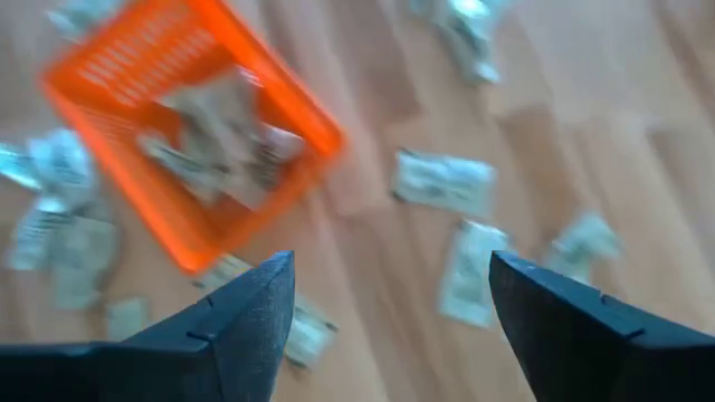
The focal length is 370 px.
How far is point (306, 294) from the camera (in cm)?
24.1
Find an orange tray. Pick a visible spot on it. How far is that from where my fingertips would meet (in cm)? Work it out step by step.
Where the fingertips would meet: pixel (398, 264), depth: about 10.9 cm
Orange tray: pixel (172, 40), depth: about 24.1 cm
Forward = object depth - fingertip depth = 24.1 - 10.9 = 13.2 cm
Right of the fingertips: about -13.8 cm
Down from the fingertips: about -12.7 cm
Total distance = sqrt(forward^2 + right^2 + down^2) = sqrt(13.2^2 + (-13.8)^2 + (-12.7)^2) = 22.9 cm
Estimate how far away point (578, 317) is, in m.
0.07
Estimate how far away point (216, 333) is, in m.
0.06
